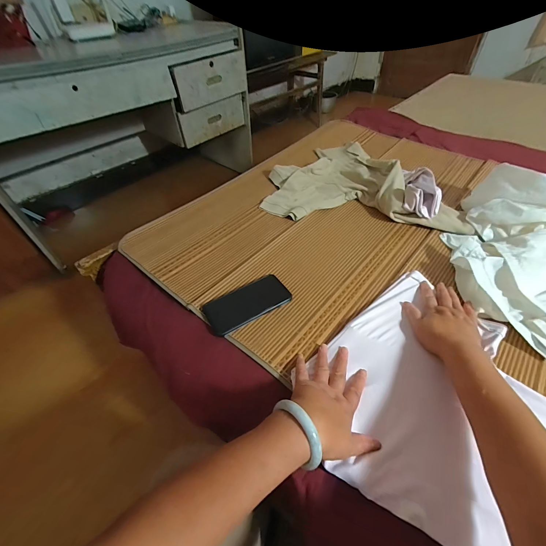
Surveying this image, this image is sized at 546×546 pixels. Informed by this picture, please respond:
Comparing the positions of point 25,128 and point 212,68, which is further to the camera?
point 212,68

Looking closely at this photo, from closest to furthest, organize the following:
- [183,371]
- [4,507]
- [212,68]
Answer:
[183,371], [4,507], [212,68]

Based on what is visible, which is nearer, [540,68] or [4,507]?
[4,507]

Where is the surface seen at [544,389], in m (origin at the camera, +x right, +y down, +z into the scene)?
(0.406, 0.174, 0.403)

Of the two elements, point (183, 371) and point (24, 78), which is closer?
point (183, 371)

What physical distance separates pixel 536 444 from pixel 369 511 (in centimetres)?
19.6

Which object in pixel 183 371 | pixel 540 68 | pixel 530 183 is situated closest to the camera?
pixel 183 371

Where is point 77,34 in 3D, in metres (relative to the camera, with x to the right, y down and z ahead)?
(-0.723, -0.882, 0.997)

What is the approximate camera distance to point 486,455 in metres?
0.293

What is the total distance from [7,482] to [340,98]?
299.9cm

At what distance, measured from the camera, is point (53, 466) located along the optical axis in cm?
78.4

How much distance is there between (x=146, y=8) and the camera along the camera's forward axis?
1.189 metres

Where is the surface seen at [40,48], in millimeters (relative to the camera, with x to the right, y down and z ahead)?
(-824, -795, 957)

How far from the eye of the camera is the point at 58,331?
3.376 ft

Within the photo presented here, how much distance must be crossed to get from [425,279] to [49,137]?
1304mm

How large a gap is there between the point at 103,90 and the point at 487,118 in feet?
5.441

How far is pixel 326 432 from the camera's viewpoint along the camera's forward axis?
11.86 inches

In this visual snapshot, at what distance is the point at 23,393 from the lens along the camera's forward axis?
0.944m

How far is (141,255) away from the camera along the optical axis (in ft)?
1.945

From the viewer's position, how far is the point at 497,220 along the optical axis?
0.594 m

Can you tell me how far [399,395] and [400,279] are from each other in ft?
0.760

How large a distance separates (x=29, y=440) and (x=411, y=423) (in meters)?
0.950

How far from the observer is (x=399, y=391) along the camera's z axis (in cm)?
40.6
